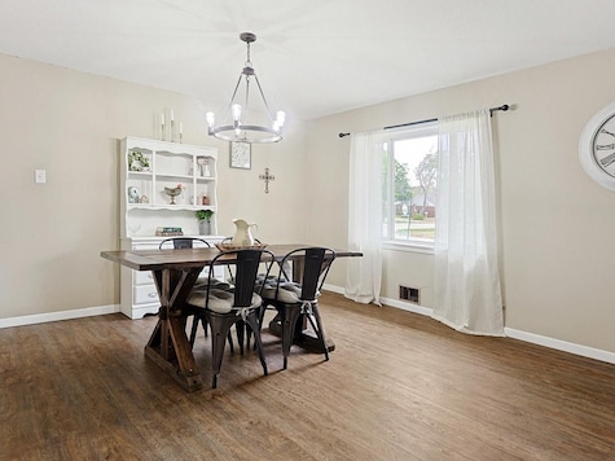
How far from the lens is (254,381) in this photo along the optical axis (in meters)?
2.62

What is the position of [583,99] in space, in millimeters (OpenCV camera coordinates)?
(2211, -1059, 3281)

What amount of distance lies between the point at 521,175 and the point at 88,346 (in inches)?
155

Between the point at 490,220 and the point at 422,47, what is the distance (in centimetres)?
168

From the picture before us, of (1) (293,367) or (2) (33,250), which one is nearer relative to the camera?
(1) (293,367)

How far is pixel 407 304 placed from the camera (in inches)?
182

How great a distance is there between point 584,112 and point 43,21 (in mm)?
4197

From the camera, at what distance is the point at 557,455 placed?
6.31 feet

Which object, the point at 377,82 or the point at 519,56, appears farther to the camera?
the point at 377,82

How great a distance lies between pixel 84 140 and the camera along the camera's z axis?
12.9 feet

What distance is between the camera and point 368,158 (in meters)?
4.90

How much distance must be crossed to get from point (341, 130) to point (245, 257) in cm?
332

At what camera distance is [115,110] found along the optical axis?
4127 mm

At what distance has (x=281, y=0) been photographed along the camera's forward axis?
254 cm

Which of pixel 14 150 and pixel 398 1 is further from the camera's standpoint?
pixel 14 150

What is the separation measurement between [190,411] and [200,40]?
2.68m

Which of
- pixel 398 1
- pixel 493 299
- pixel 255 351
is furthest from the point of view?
pixel 493 299

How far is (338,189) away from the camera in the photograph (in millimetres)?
5414

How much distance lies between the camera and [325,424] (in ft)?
6.98

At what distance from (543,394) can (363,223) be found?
9.03 ft

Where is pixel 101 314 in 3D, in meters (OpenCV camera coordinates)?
(-2.11, 0.85, 4.08)

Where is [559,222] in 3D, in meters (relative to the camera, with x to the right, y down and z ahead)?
(2.11, -0.07, 3.45)

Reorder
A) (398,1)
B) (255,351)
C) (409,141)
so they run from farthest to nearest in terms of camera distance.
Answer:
(409,141) > (255,351) > (398,1)
